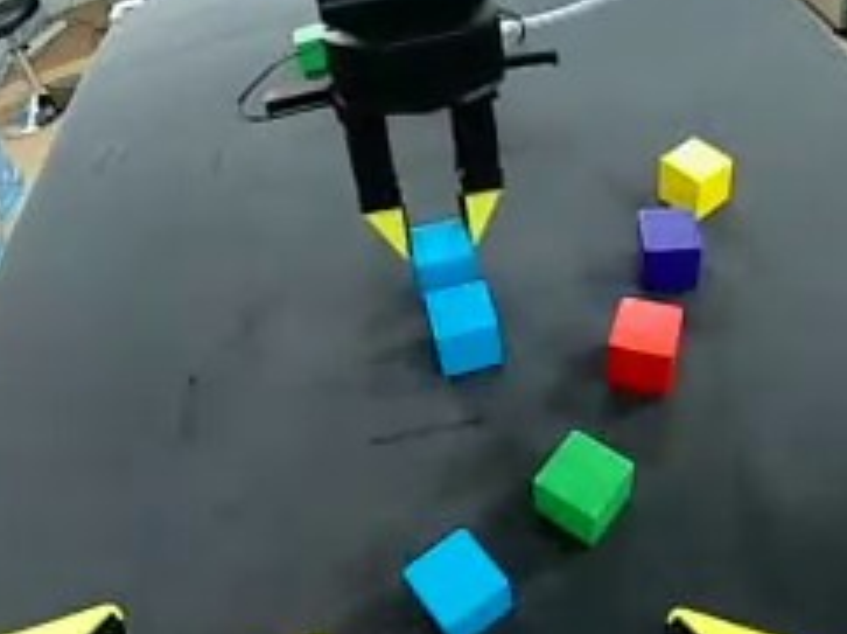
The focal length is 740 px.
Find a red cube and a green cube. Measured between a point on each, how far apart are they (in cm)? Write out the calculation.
Red cube: pixel (649, 327), depth ≈ 31.9 cm
Green cube: pixel (586, 478), depth ≈ 28.3 cm
Gap across the image ≈ 7.3 cm
Depth gap = 31.9 - 28.3 = 3.6 cm
Straight-line distance = sqrt(gap across the image^2 + depth gap^2) = sqrt(7.3^2 + 3.6^2) = 8.1 cm
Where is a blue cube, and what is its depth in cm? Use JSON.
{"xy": [453, 579], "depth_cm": 26.9}
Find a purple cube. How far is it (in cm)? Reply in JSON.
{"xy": [673, 246], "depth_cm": 34.4}
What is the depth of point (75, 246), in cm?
50.6
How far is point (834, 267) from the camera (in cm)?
35.2
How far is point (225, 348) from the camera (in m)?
0.408
